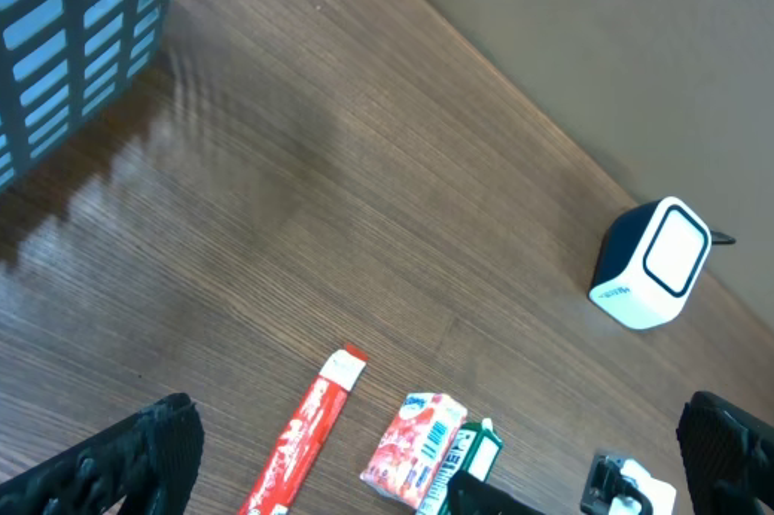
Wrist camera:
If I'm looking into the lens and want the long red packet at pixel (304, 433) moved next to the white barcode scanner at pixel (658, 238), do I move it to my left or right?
left
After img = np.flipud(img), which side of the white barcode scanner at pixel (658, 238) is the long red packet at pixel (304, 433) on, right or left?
left
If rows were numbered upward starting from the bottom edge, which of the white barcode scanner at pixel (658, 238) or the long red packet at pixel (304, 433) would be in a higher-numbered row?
the white barcode scanner
